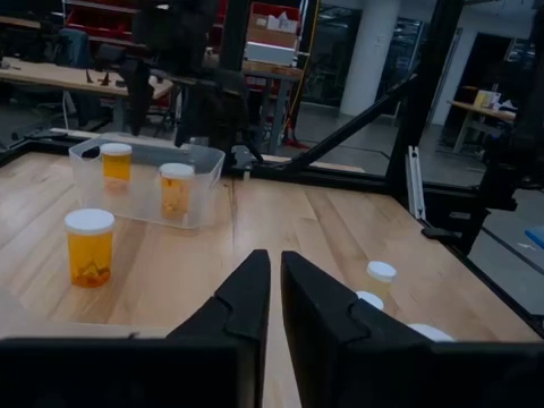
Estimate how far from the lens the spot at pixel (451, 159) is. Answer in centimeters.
436.2

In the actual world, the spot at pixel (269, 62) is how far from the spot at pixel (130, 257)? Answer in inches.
85.6

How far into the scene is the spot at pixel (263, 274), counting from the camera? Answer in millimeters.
87

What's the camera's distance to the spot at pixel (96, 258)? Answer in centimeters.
34.7

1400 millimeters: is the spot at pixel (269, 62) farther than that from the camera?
yes

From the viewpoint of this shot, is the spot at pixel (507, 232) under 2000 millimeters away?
no

